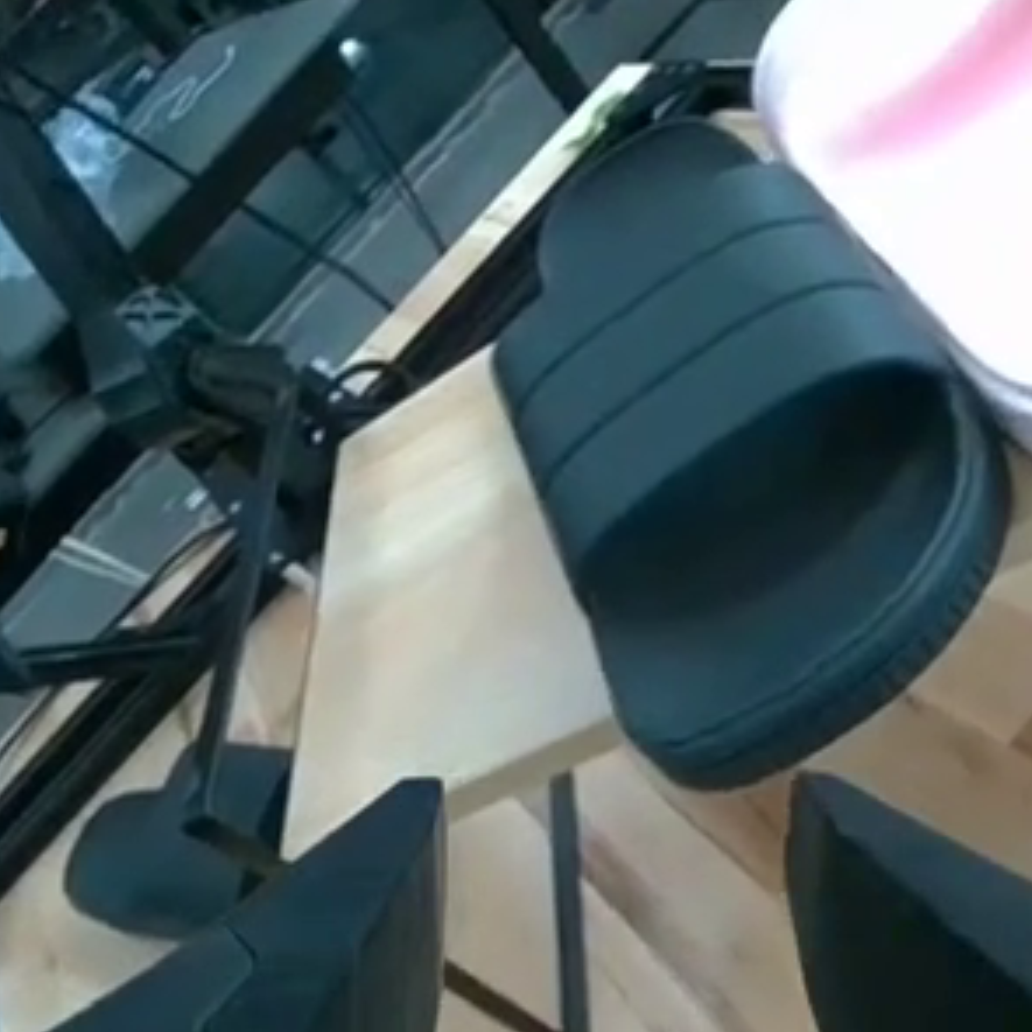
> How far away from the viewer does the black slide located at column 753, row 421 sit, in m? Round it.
0.23m
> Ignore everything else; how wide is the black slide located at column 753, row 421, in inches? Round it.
4in
